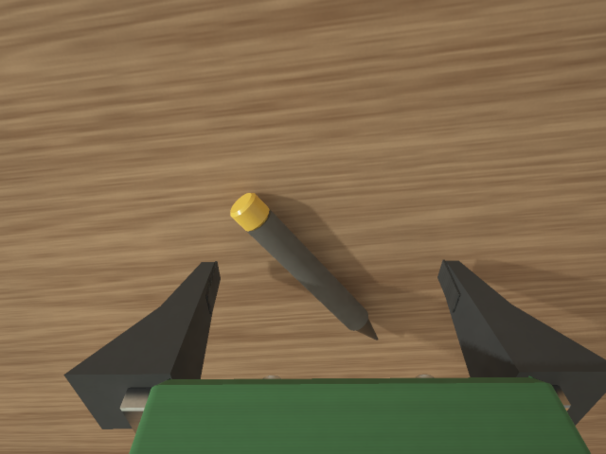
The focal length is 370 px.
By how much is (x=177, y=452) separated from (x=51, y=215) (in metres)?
0.112

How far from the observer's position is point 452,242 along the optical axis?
0.461 ft

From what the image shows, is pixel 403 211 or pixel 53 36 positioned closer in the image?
pixel 53 36

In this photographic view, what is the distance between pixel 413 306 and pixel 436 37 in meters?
0.109

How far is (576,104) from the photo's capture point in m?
0.107

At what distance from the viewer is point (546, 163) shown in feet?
0.391

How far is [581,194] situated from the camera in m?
0.126

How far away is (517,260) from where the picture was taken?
145mm

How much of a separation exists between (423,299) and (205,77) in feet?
0.402

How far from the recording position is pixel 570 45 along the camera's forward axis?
9.8 centimetres

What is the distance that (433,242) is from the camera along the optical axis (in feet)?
0.463

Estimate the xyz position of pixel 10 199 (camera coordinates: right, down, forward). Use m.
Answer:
(-0.107, -0.010, 0.135)

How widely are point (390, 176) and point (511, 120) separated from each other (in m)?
0.039

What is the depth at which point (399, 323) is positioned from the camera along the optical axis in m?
0.171

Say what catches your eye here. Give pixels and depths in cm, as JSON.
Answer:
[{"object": "marker", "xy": [300, 262], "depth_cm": 13.5}]

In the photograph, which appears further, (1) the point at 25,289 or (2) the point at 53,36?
(1) the point at 25,289

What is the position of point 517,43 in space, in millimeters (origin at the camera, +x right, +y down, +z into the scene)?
(57, -49, 98)

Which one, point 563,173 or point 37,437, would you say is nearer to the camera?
point 563,173
